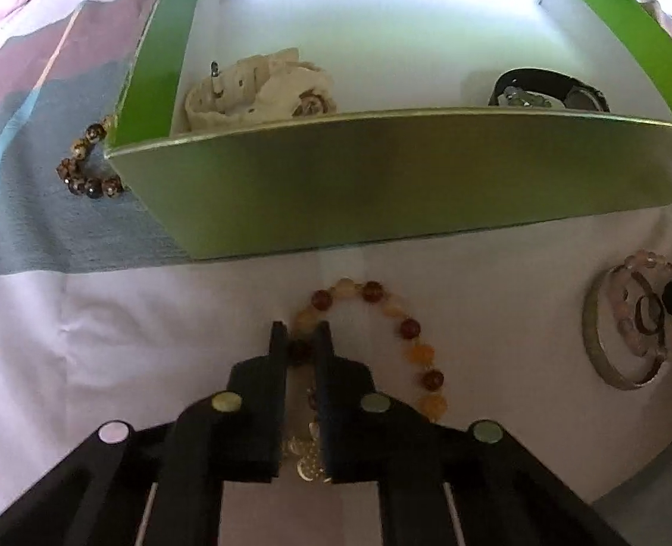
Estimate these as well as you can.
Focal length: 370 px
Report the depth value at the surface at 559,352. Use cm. Approximately 13.1 cm.
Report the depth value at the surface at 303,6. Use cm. Approximately 20.1 cm.
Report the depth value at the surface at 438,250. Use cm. Approximately 14.4 cm.
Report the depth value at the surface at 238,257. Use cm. Approximately 14.2 cm.
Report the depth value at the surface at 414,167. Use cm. Approximately 9.7 cm.
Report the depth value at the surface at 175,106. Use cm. Approximately 11.9 cm.
